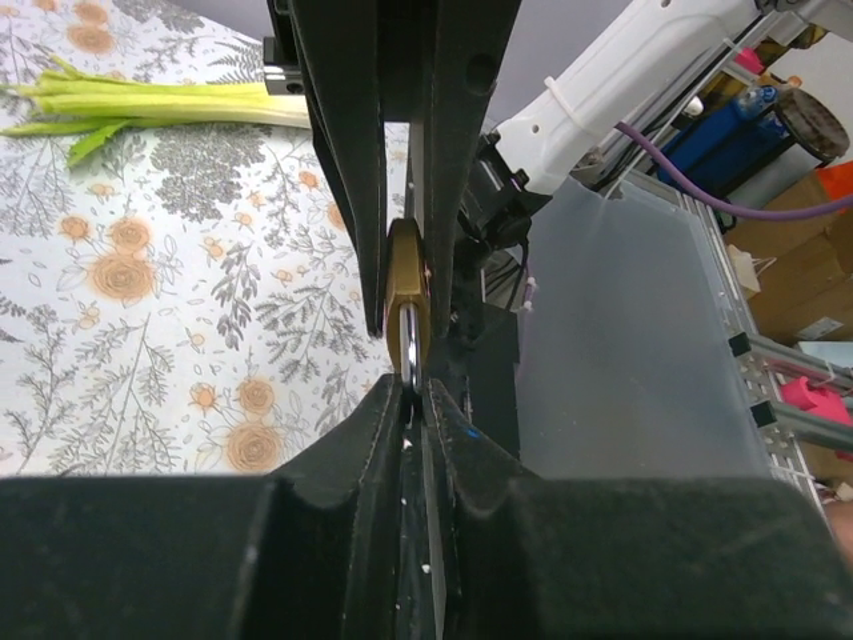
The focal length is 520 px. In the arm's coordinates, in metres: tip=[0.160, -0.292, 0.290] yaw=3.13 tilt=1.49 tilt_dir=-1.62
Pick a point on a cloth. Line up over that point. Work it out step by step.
Cloth: pixel (184, 336)
Spot straight below the gripper: (247, 557)
Offset right in the image ≈ -0.078 m
Offset up in the image ≈ 0.152 m
Image right, in the arm's axes = (cos(yaw), sin(yaw)) = (cos(3.13), sin(3.13)) = (-1.000, 0.012)
Image up, in the arm's axes = (-sin(yaw), cos(yaw)) = (-0.012, -1.000)
Move = offset right · image right + offset up · image up = -0.078 · (-1.000, 0.012) + 0.152 · (-0.012, -1.000) = (0.076, -0.153) m
New position = tip + move = (0.160, -0.292) + (0.076, -0.153) = (0.236, -0.445) m
Length of the move = √(0.076² + (-0.153)²) = 0.171 m
Lined up before the move (within 0.02 m)? 0.171 ≥ 0.02, so no
